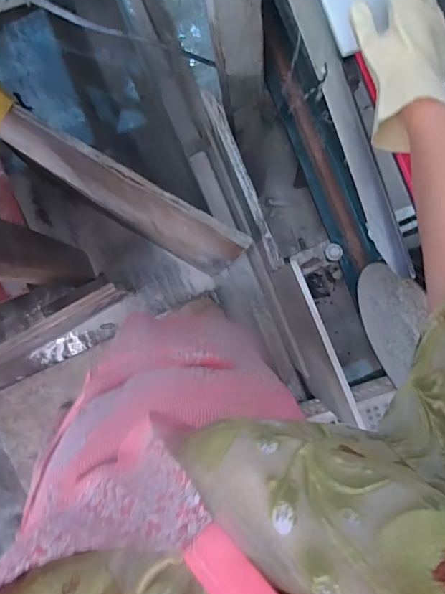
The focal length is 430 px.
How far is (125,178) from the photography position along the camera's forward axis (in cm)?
62.6

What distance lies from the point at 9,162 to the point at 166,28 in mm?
537

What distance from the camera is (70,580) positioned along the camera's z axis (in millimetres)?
205

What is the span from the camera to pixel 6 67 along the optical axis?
118.7 cm

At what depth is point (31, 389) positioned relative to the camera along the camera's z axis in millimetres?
1177

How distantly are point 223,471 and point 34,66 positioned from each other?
1.339 metres

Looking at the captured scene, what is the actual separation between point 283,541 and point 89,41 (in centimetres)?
142.2

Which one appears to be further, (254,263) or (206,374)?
(254,263)

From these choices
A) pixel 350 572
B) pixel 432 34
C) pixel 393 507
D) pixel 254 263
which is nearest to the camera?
pixel 350 572

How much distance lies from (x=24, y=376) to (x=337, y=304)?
2.954ft

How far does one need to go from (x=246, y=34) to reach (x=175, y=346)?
1.529 ft

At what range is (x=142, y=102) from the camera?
122.8 centimetres

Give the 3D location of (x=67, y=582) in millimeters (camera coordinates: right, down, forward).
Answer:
(-73, 133, 203)

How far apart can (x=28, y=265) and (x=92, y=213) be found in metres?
0.496

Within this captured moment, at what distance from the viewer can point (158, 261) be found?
1215 mm

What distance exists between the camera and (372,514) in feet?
0.606

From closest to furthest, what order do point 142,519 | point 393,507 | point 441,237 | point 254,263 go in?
1. point 393,507
2. point 142,519
3. point 441,237
4. point 254,263

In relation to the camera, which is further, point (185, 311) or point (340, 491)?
point (185, 311)

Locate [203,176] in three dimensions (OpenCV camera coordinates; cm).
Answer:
(-5.0, -29.9, 105.7)

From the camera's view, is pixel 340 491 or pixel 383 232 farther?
pixel 383 232

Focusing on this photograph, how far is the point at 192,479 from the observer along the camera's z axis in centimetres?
21.8

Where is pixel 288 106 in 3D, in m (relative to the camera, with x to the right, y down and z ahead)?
(0.114, -0.334, 0.754)

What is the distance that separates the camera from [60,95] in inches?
47.25
